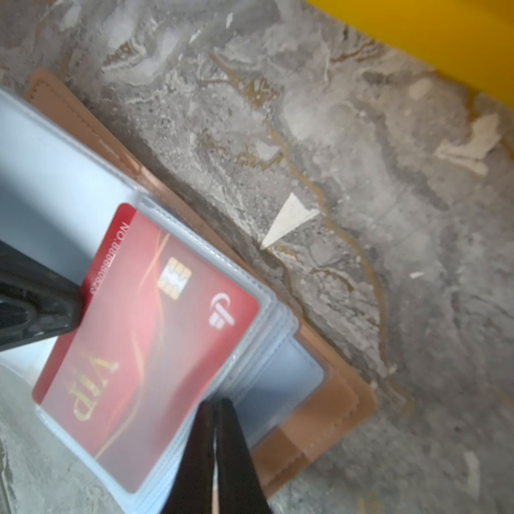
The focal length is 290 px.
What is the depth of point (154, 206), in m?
0.09
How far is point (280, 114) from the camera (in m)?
0.09
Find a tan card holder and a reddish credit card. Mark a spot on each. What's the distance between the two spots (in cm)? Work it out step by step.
Tan card holder: at (284, 450), depth ≈ 9.6 cm
Reddish credit card: at (127, 375), depth ≈ 9.6 cm
Gap in the image plane ≈ 5.8 cm
Depth gap = 9.6 − 9.6 = 0.0 cm
Straight-line distance = √(gap in the image plane² + depth gap²) = √(5.8² + 0.0²) = 5.8 cm
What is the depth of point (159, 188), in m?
0.10
